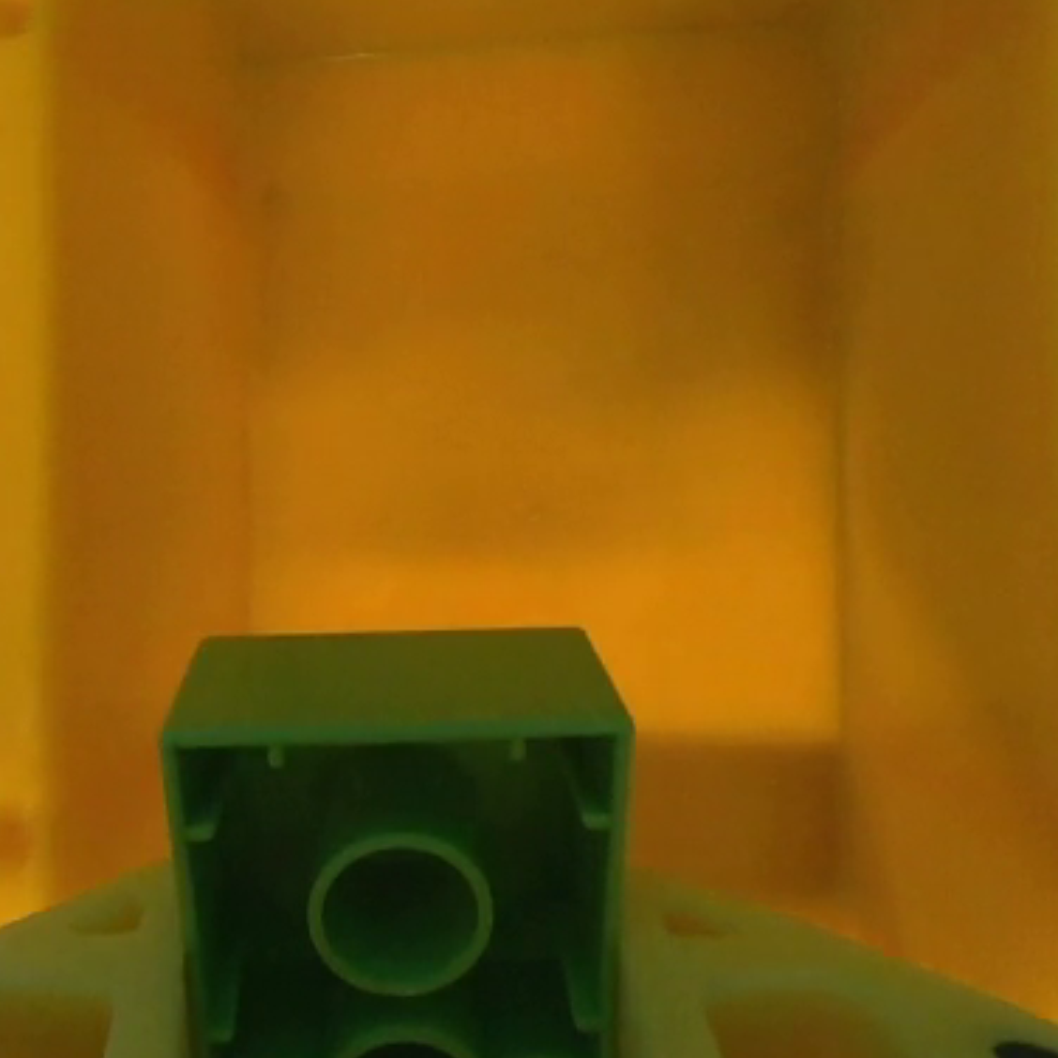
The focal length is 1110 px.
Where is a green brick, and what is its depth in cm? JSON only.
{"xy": [398, 960], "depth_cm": 7.1}
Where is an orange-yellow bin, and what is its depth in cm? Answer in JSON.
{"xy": [980, 395], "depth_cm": 12.4}
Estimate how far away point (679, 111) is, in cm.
18.1
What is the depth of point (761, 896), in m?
0.181
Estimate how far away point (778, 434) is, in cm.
17.9
